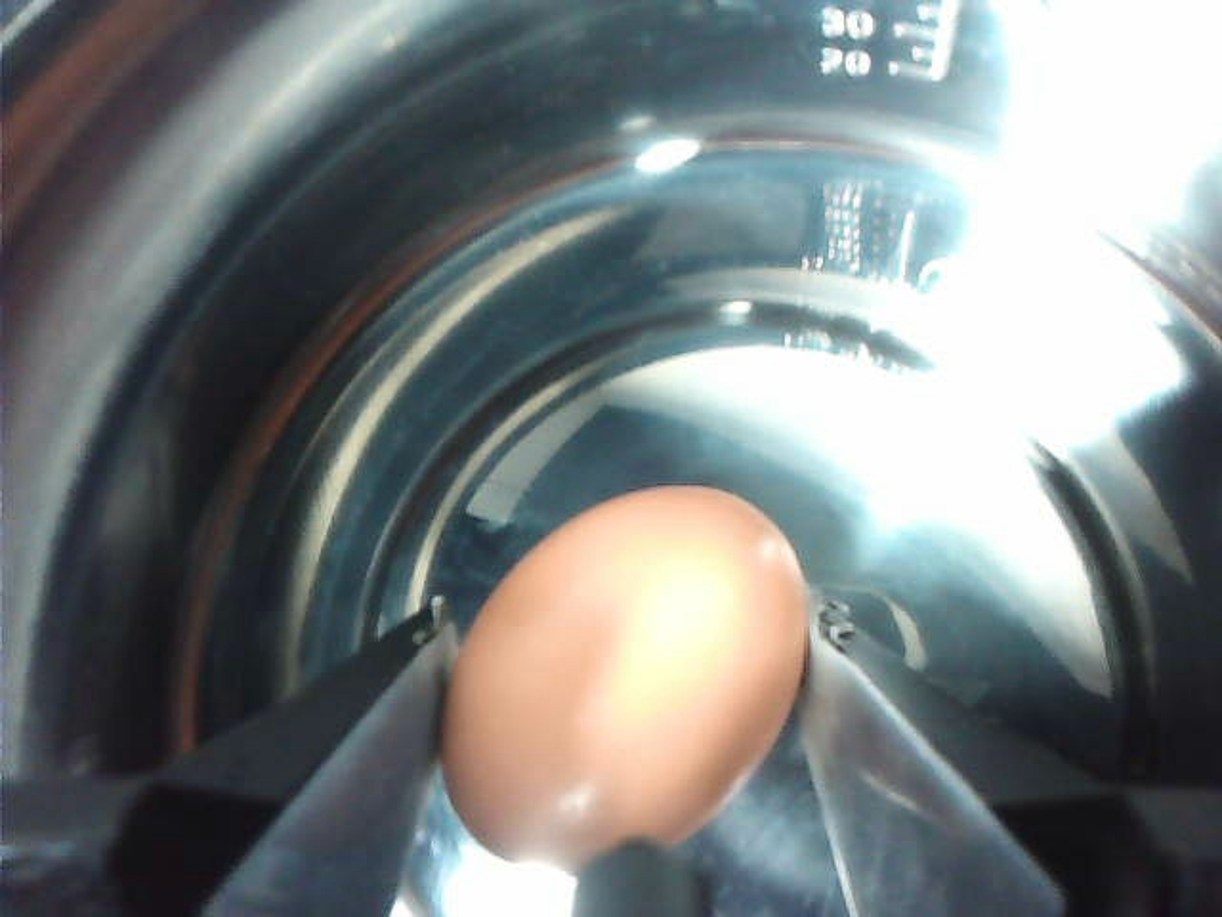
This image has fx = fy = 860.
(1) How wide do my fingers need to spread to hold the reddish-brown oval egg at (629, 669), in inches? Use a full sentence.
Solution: A gripper closing on the reddish-brown oval egg at (629, 669) needs an opening of about 2.2in.
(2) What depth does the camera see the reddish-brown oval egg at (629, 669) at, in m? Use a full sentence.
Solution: The z-distance from the camera to the reddish-brown oval egg at (629, 669) is 0.103m.
